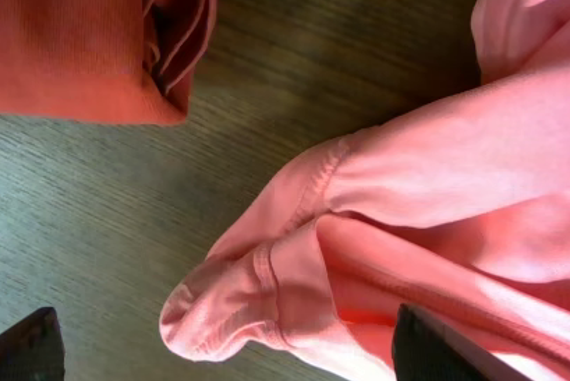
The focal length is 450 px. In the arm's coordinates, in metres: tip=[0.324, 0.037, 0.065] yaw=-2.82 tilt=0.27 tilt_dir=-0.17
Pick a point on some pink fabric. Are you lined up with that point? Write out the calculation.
Pink fabric: pixel (482, 211)
Where the gripper would land: (270, 219)
Error right in the image ≈ 0.061 m
Error up in the image ≈ 0.010 m
Image right, in the arm's axes = (cos(yaw), sin(yaw)) = (cos(-2.82), sin(-2.82)) = (-0.949, -0.316)
Image up, in the arm's axes = (-sin(yaw), cos(yaw)) = (0.316, -0.949)
Move = error right · image right + error up · image up = 0.061 · (-0.949, -0.316) + 0.010 · (0.316, -0.949) = (-0.055, -0.029) m
Goal = tip + move = (0.324, 0.037) + (-0.055, -0.029) = (0.269, 0.008) m
Distance to move = √((-0.055)² + (-0.029)²) = 0.062 m
Lined up (within 0.02 m)? 0.062 ≥ 0.02, so no
